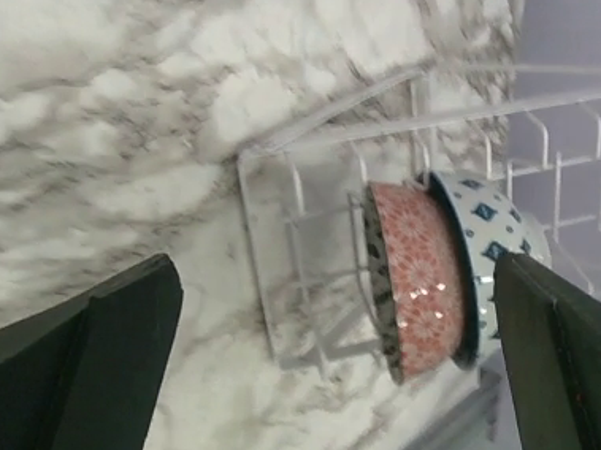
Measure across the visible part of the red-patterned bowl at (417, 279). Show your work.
True size ≈ 9.6 cm
Edge pixels: (403, 186), (430, 368)
Size in the image = √((430 - 403)² + (368 - 186)²) = 184 px
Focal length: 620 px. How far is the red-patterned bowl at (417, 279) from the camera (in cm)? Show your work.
Depth = focal length · true size / size in the image = 620 · 9.6 / 184 = 32.3 cm
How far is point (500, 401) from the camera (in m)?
0.774
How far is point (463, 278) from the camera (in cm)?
31.2
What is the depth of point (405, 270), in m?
0.305
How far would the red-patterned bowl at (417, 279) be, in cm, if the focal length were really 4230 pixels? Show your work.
Depth = focal length · true size / size in the image = 4230 · 9.6 / 184 = 220.7 cm
